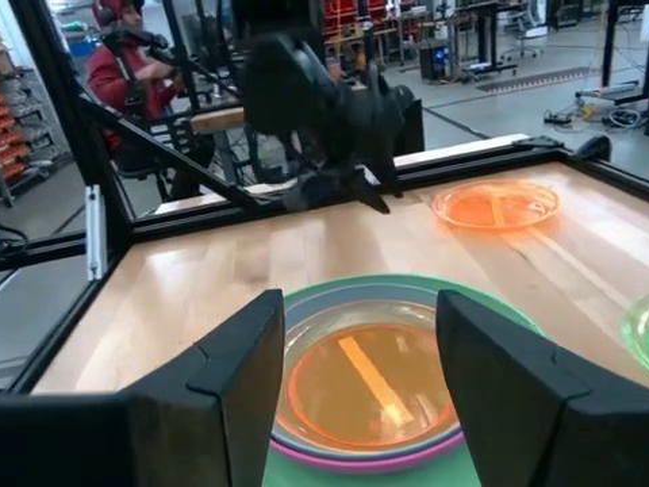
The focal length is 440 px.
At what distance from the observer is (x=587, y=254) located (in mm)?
462

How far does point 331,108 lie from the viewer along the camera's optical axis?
398 mm

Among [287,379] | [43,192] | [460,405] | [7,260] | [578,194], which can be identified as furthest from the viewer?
[43,192]

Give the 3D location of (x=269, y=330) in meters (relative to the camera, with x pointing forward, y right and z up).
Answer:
(0.082, -0.010, -0.016)

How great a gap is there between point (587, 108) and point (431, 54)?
233.7 centimetres

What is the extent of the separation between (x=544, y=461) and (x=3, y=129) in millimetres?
5379

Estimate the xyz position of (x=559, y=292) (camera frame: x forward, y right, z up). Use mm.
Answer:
(413, 220, -46)

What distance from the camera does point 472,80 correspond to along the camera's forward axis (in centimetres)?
529.1

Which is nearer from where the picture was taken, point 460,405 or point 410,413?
point 460,405

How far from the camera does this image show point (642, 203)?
0.54 meters

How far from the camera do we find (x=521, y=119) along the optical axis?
12.055 feet

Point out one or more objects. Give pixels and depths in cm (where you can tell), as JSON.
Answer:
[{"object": "translucent orange plate", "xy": [363, 376], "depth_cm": 32.6}, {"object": "person", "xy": [130, 54]}]

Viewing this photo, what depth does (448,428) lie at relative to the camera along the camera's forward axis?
253 mm

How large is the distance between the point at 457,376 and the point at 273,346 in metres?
0.04

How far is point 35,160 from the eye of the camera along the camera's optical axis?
14.961ft

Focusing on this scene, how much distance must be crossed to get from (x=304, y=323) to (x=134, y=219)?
492mm

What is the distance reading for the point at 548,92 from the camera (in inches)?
169.45

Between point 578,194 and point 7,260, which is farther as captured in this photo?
point 7,260
